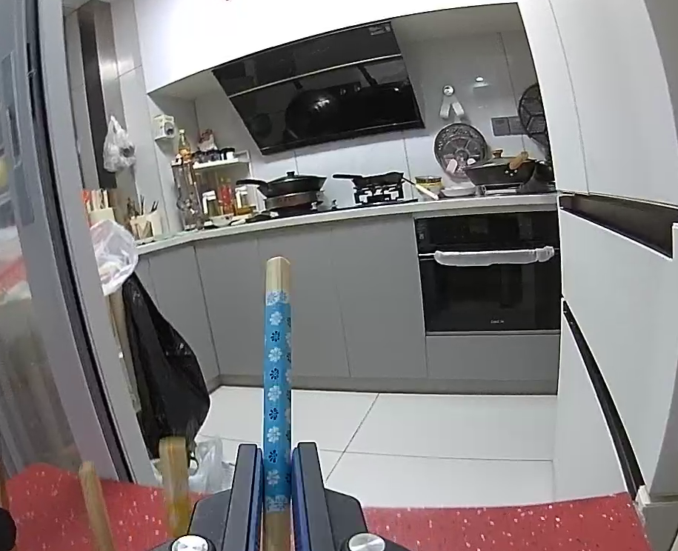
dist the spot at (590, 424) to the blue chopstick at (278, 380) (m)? 0.77 meters
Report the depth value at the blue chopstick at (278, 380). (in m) 0.13 meters
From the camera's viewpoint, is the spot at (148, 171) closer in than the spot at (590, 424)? No
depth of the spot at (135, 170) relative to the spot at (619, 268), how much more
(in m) 1.68 meters
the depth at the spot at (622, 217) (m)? 0.52 meters
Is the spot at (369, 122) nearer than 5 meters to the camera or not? Yes
